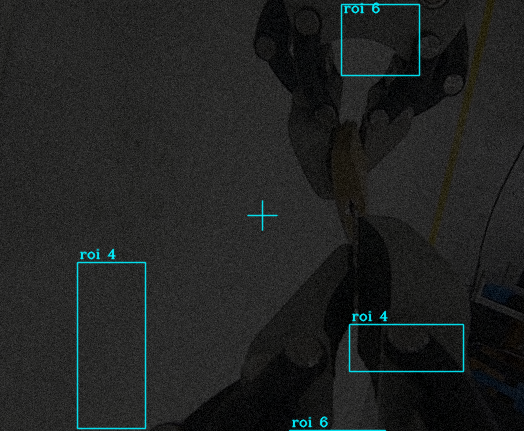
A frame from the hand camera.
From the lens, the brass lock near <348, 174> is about 15.5 cm away.
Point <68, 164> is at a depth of 26.4 cm.
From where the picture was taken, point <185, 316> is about 34.5 cm away.
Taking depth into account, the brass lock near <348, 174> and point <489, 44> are 242.8 cm apart.
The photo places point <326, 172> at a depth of 17.0 cm.
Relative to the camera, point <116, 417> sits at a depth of 33.3 cm.
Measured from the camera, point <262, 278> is 39.0 cm away.
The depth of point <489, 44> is 206.0 cm.
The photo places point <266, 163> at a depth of 35.5 cm.
